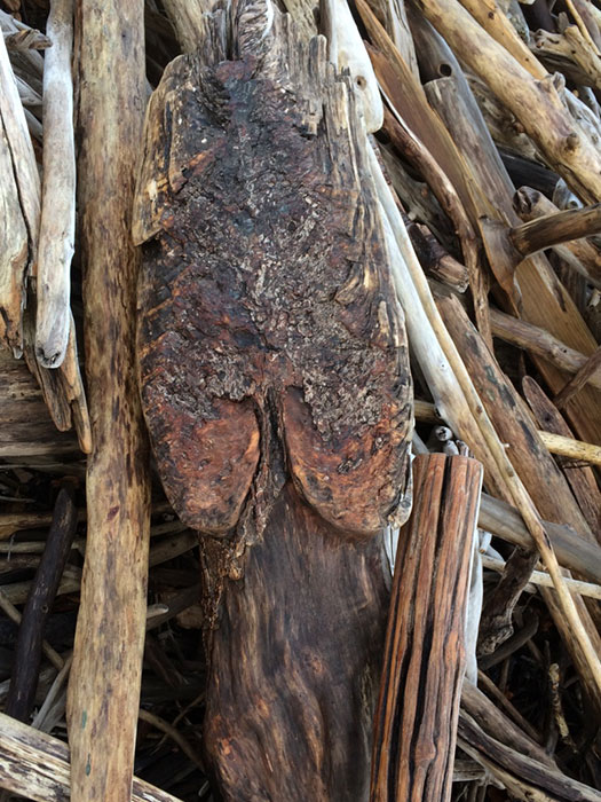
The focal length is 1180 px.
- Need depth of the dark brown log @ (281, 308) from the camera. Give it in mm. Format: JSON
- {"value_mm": 821}
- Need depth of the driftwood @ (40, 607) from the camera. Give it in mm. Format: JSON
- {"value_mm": 953}
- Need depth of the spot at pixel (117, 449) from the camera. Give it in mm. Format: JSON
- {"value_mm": 881}
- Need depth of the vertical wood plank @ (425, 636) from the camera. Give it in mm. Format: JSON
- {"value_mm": 845}
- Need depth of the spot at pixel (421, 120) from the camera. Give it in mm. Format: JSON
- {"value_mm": 1169}
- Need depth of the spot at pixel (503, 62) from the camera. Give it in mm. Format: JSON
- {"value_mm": 1135}
